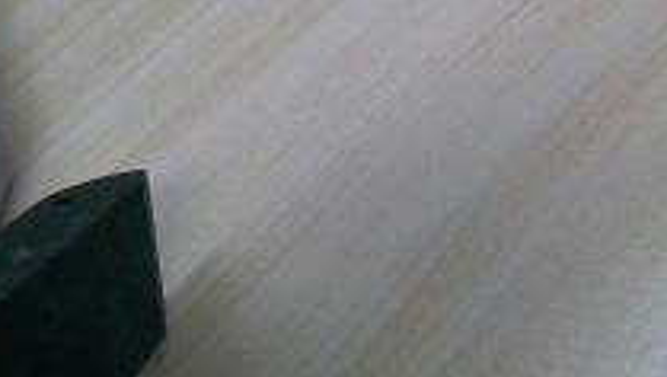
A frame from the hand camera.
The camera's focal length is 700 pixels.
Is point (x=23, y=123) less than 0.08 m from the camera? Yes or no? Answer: no
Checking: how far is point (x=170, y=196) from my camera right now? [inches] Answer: Approximately 4 in.
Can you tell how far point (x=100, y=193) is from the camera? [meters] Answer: That's 0.08 m.
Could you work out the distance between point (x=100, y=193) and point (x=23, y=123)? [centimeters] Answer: Best guess: 5 cm.
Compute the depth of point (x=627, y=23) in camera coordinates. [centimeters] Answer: About 11 cm from the camera.
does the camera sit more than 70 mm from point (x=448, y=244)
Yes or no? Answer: yes
